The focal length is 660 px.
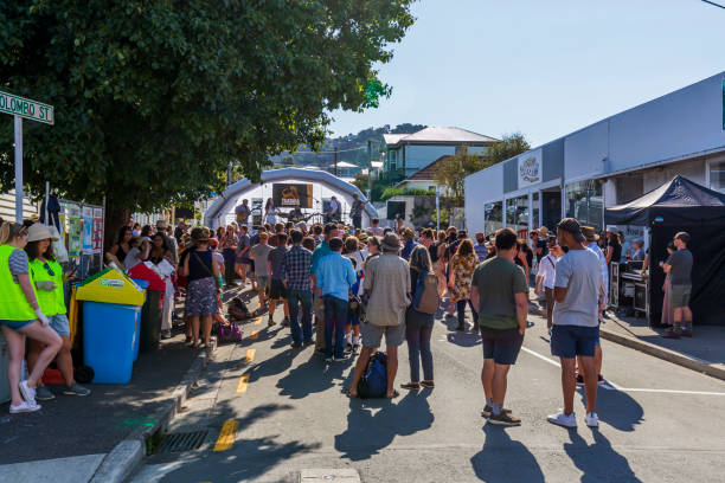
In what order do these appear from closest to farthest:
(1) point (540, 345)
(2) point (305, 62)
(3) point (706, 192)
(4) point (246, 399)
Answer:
1. (4) point (246, 399)
2. (2) point (305, 62)
3. (1) point (540, 345)
4. (3) point (706, 192)

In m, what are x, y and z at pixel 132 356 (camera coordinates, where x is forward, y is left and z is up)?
(8.20, 2.87, -1.44)

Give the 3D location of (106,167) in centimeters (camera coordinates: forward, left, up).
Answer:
(926, 361, 104)

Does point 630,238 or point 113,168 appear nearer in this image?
point 113,168

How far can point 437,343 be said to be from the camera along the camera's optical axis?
36.8ft

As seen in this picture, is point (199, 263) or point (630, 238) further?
point (630, 238)

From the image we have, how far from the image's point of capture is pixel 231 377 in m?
8.97

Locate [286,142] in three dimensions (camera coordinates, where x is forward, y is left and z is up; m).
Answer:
(11.88, 1.38, 1.79)

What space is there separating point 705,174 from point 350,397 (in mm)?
11760

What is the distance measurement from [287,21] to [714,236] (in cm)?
951

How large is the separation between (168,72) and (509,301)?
17.9ft

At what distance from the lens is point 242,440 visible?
6.13 metres

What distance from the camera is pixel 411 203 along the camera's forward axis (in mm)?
51625

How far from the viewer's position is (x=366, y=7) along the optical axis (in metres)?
11.1

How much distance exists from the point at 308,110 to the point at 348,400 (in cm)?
516

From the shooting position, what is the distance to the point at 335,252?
951cm

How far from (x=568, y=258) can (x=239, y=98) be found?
5287 mm

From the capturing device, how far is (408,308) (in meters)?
8.05

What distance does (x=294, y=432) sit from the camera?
249 inches

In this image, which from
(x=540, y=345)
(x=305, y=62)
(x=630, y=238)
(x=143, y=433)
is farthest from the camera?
(x=630, y=238)

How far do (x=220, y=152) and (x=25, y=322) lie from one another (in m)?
4.46

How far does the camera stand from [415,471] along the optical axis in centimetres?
515

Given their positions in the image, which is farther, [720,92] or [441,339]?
[720,92]
